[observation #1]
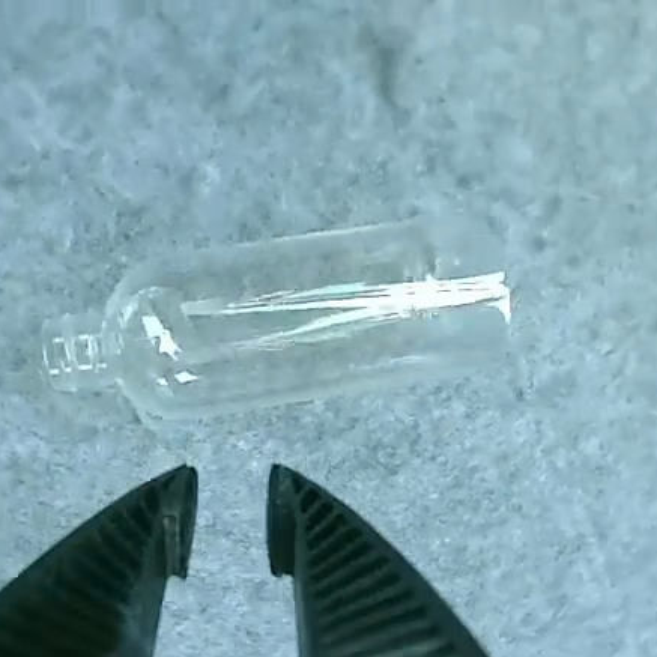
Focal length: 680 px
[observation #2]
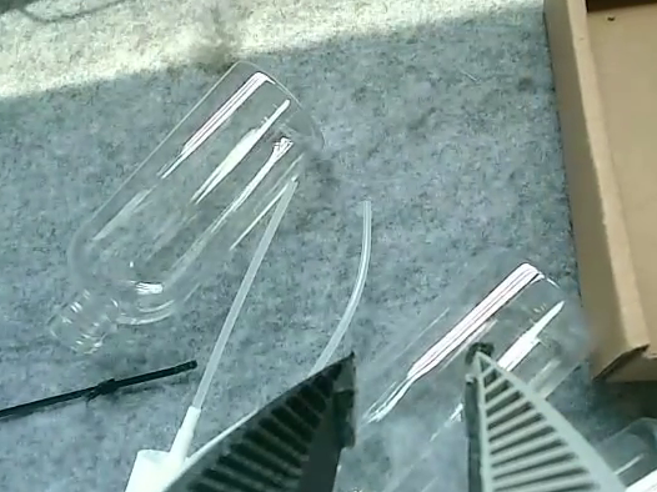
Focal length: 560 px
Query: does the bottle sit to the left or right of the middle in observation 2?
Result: Left.
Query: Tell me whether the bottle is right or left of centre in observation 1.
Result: Left.
